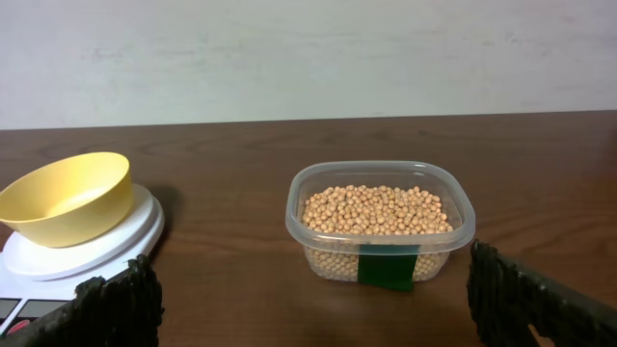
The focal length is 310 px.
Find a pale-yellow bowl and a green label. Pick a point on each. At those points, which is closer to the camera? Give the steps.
Pale-yellow bowl: pixel (67, 184), depth ≈ 35.0 cm
Green label: pixel (384, 270), depth ≈ 26.5 cm
Comparison: 26.5 < 35.0
Closer: green label
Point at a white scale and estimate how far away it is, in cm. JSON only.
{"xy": [43, 271], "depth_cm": 28.8}
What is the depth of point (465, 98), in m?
0.58
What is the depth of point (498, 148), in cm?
48.2
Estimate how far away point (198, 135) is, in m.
0.59
